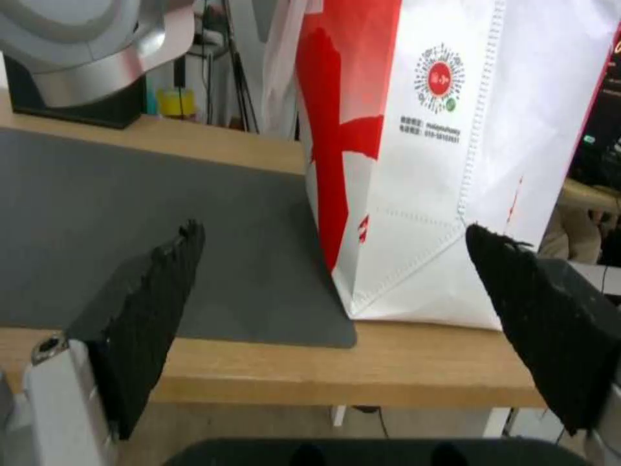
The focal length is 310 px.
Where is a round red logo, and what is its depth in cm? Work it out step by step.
Location: (439, 79)
Edges: (427, 79), (452, 79)
Apparent size = 452 - 427 = 25 px
Physical size: about 2.1 cm
Distance = focal length * physical size / apparent size = 310 * 2.1 / 25 = 26.0 cm
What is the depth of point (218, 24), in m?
2.269
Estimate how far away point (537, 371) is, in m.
0.095
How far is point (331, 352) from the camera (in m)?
0.310
